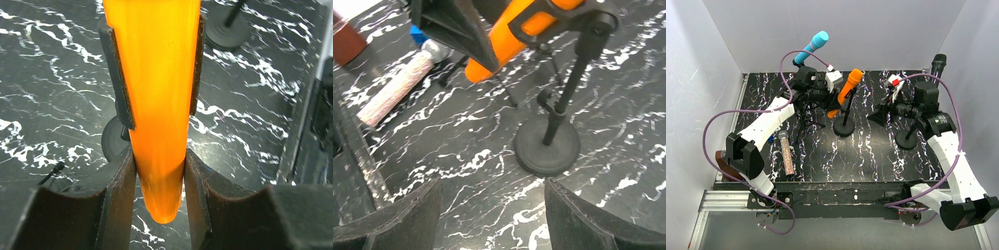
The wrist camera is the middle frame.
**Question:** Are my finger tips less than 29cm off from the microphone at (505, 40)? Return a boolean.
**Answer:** true

